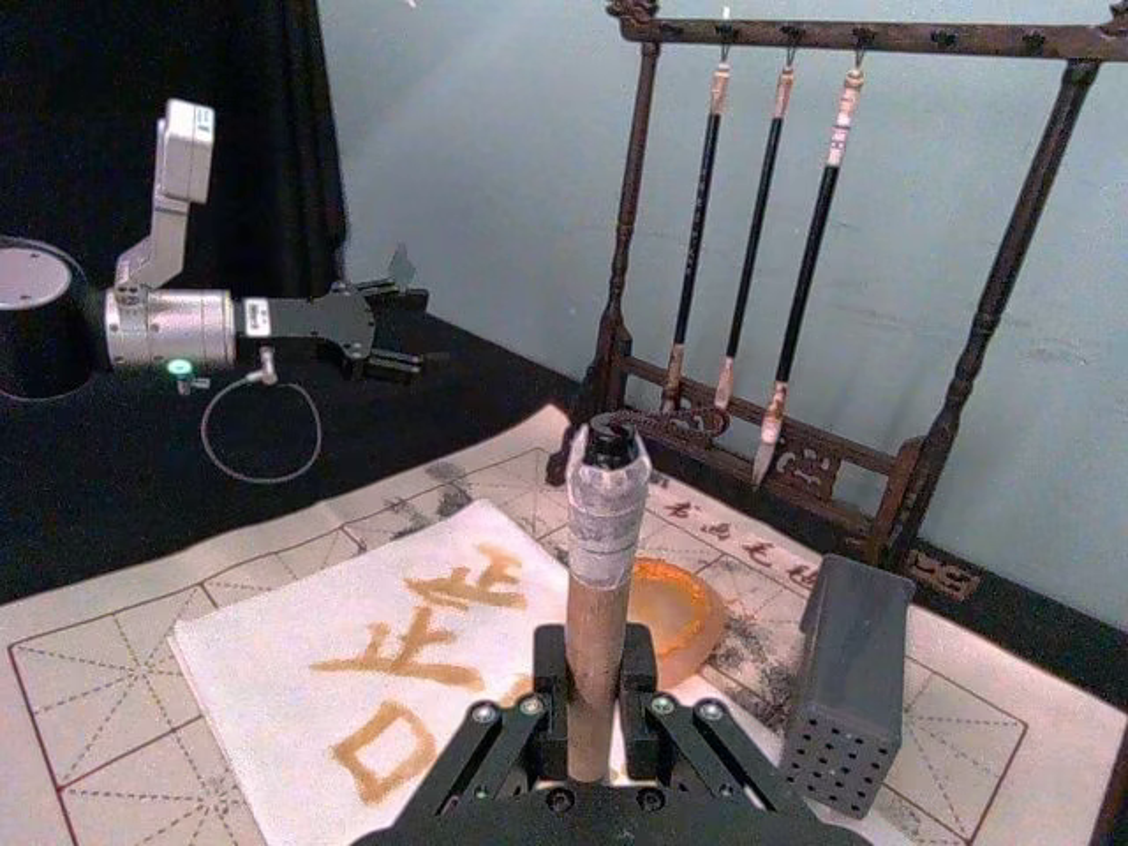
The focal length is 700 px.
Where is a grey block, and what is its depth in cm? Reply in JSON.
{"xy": [843, 727], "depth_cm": 30.5}
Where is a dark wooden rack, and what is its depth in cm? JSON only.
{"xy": [813, 453], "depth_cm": 47.4}
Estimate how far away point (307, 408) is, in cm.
68.1
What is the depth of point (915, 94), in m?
0.47
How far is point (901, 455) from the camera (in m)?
0.42
